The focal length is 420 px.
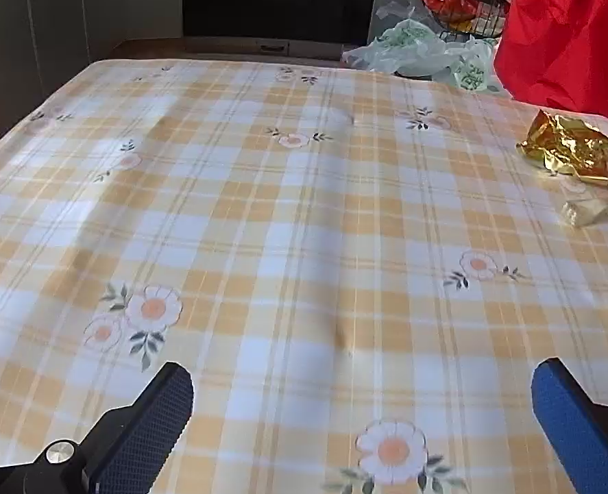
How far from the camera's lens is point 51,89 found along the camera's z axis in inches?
51.92

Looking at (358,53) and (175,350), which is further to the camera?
(358,53)

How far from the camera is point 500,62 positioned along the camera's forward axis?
808 millimetres

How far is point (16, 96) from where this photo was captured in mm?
1112

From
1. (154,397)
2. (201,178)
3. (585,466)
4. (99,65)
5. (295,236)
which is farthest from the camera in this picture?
(99,65)

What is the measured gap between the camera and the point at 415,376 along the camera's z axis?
236 millimetres

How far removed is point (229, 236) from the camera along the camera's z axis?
313 millimetres

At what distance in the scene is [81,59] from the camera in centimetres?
148.7

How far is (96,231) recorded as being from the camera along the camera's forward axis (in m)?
0.307

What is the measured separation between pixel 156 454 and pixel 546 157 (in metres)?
0.473

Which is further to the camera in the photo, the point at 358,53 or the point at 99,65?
the point at 358,53

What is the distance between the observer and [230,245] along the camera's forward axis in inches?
12.06

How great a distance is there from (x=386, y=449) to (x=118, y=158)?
341 millimetres

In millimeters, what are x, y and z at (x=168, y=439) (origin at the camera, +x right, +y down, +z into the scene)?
(-36, 48, 96)

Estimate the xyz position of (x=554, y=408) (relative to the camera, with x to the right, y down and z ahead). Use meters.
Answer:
(0.062, 0.042, 0.088)

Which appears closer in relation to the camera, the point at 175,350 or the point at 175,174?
the point at 175,350

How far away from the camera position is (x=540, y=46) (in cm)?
62.5

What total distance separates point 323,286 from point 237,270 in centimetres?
6.0

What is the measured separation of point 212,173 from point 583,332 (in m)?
0.334

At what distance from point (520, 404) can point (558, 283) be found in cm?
12.2

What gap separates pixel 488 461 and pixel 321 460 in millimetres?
93

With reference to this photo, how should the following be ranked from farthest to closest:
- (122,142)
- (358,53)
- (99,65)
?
(358,53) > (99,65) > (122,142)

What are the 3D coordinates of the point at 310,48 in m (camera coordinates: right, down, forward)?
(0.009, -0.938, 1.852)
